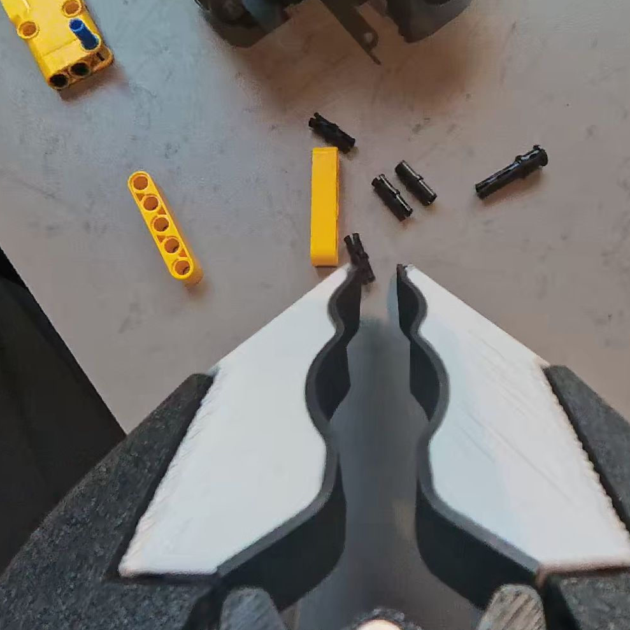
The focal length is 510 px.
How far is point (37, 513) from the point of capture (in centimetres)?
26.3

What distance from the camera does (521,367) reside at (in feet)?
0.304

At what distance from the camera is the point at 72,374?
0.975 ft

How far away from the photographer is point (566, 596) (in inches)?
2.23

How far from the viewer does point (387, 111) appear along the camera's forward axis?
0.175m

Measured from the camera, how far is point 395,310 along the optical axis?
16.0 cm

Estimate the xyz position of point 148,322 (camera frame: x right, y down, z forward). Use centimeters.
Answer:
(-5.1, 0.3, 17.2)

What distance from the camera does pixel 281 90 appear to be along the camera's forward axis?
0.182 meters

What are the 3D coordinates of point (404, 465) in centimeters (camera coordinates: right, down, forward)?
(2.8, 4.5, 15.0)

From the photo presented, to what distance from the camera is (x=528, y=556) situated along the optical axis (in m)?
0.061

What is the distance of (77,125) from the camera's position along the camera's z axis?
191mm
